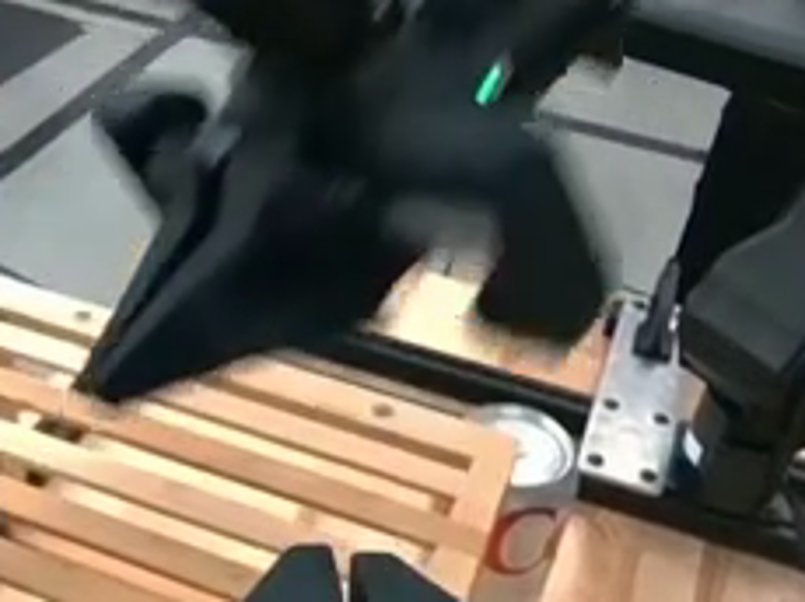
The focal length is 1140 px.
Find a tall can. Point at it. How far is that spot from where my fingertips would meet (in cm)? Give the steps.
Where the fingertips would meet: pixel (346, 597), depth ≈ 11.0 cm
Tall can: pixel (547, 481), depth ≈ 50.5 cm
Forward = object depth − fingertip depth = 50.5 − 11.0 = 39.5 cm
Right of the fingertips ≈ 12.6 cm
Down from the fingertips ≈ 1.7 cm
Distance = √(forward² + right² + down²) = √(39.5² + 12.6² + 1.7²) = 41.5 cm
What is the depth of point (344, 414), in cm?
46.3
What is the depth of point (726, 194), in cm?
90.7
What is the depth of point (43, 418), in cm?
46.5
